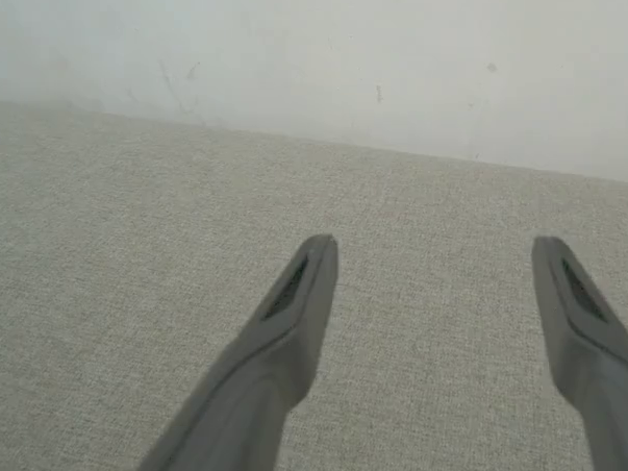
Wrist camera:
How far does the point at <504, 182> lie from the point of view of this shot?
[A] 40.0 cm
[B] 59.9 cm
A
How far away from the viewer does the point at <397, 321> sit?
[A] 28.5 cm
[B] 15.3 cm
A
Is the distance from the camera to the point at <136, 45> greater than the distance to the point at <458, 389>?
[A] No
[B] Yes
B
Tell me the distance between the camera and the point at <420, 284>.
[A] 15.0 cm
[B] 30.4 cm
B
